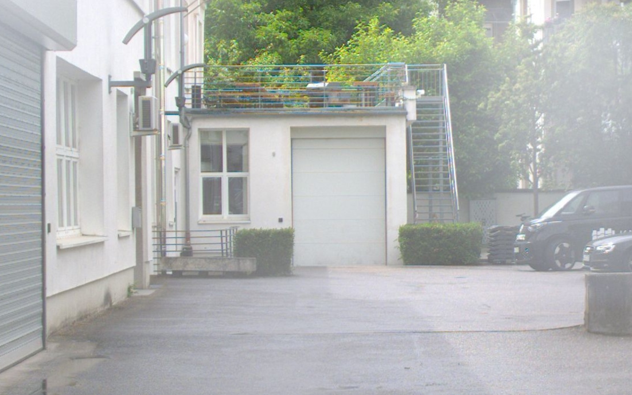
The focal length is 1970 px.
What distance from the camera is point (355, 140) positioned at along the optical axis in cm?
5106

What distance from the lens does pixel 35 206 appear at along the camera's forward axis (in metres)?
19.2

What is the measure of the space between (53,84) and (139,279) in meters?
8.97

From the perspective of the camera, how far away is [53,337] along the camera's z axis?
20442mm

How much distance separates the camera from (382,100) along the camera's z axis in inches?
2335

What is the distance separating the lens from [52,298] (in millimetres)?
20419

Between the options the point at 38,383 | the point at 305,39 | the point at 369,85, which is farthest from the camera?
the point at 305,39

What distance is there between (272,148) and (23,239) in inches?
1260

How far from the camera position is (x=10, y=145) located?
17.7 meters

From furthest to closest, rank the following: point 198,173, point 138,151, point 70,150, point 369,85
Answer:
1. point 369,85
2. point 198,173
3. point 138,151
4. point 70,150

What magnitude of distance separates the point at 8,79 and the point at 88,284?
19.1 ft

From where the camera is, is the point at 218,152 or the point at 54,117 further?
the point at 218,152

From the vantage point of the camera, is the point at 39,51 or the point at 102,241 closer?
the point at 39,51

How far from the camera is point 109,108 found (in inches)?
1053

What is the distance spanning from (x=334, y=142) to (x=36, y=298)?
3194cm

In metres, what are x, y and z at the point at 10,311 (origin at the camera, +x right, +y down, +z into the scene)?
(-2.77, 1.02, 17.77)

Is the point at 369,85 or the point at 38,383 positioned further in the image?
the point at 369,85

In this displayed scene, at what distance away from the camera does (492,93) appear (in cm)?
6164

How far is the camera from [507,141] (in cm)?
6135

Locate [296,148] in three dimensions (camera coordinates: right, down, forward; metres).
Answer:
(-0.49, -1.24, 50.40)

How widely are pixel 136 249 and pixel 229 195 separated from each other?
2221 cm

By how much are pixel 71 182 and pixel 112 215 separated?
5.05 m

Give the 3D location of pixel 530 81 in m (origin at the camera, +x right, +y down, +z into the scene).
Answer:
(6.79, -3.66, 62.13)
